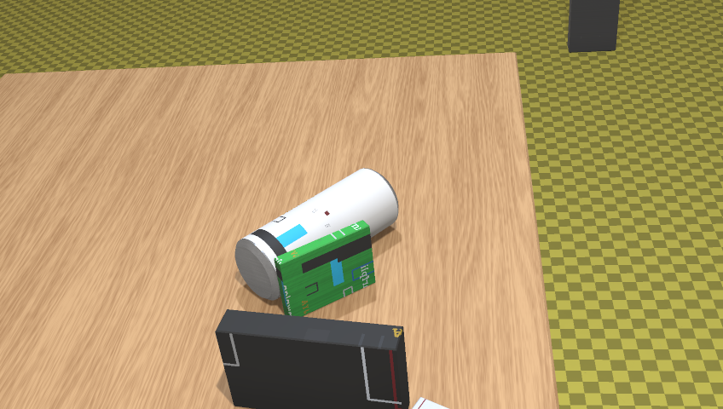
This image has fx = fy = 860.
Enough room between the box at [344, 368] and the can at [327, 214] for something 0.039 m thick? Yes.
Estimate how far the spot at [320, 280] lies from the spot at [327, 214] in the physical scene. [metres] ~0.057 m.
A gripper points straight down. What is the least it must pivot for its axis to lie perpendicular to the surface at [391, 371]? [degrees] ~90 deg.
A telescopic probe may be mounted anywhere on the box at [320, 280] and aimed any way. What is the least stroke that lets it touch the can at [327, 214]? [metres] ~0.005 m.
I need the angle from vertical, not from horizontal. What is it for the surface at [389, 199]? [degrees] ~25 deg.
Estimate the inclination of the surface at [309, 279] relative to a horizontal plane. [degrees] ~90 deg.
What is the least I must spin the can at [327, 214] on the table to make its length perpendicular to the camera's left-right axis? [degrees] ~50 deg.
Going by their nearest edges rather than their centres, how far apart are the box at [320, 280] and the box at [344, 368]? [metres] ~0.064 m.
